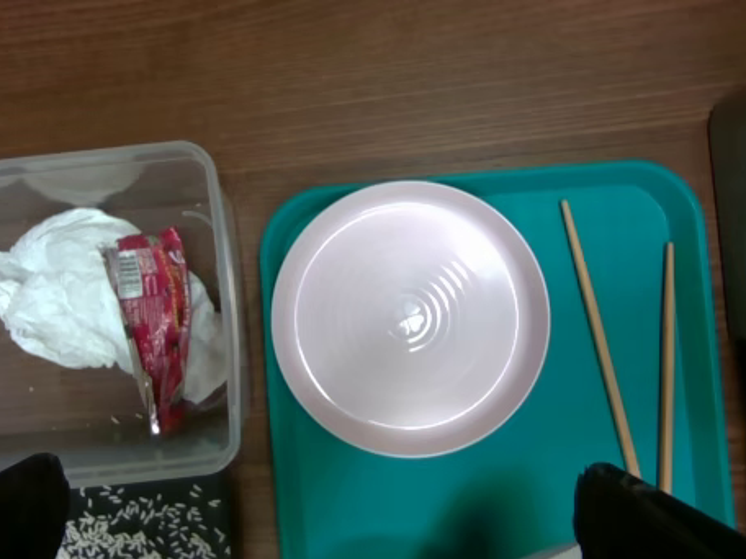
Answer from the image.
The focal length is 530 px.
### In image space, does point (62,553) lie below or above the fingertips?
below

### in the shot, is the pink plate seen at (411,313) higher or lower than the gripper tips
higher

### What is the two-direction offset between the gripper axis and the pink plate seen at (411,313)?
62 millimetres right, 105 millimetres down

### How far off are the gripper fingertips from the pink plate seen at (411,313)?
291 millimetres

